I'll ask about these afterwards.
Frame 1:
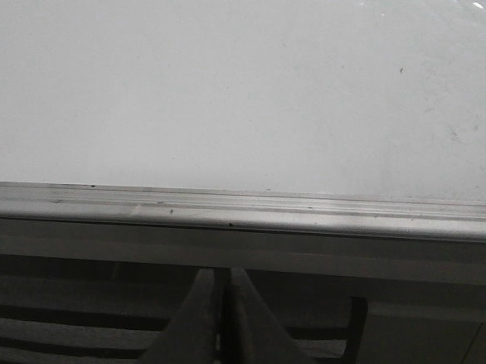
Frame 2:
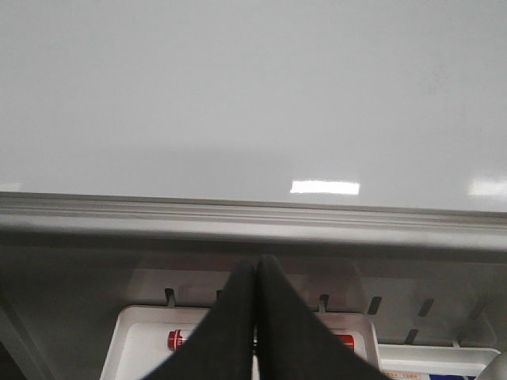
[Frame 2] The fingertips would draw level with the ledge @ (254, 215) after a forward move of 8.3 cm.
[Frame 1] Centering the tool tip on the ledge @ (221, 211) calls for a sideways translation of 0.2 cm right.
